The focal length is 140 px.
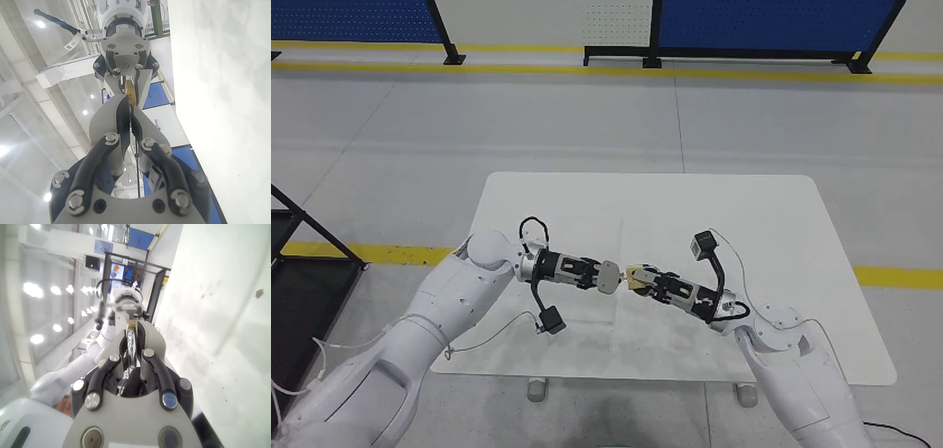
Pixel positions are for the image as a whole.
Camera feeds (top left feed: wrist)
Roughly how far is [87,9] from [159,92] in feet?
12.172

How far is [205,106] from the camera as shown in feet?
1.315

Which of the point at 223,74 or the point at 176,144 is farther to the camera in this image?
the point at 176,144

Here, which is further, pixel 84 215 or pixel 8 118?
pixel 8 118

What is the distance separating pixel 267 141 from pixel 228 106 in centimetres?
10.2

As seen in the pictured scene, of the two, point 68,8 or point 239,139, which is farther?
point 68,8

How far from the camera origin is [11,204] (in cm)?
264.4

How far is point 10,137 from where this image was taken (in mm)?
2835

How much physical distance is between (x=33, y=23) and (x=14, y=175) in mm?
3728

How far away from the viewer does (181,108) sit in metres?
0.679

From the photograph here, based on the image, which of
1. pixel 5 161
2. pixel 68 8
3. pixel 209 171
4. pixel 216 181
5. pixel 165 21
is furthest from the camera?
pixel 68 8

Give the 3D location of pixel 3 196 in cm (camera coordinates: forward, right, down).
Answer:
(253.4, -258.6, 166.3)

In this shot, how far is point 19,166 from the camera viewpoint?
2.912 metres

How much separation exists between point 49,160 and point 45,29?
3632 mm

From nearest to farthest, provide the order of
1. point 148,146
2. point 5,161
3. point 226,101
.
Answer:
1. point 148,146
2. point 226,101
3. point 5,161

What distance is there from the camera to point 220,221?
1.659 m

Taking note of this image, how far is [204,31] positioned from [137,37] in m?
0.204

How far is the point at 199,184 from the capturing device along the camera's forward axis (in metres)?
0.069

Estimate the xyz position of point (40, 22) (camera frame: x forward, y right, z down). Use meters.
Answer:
(3.539, -2.573, -2.434)

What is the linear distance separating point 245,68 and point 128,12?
0.211 meters

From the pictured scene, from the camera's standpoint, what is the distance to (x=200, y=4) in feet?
0.998

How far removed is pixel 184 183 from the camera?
0.218 feet

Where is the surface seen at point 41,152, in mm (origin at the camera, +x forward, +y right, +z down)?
(3440, -2349, 1025)
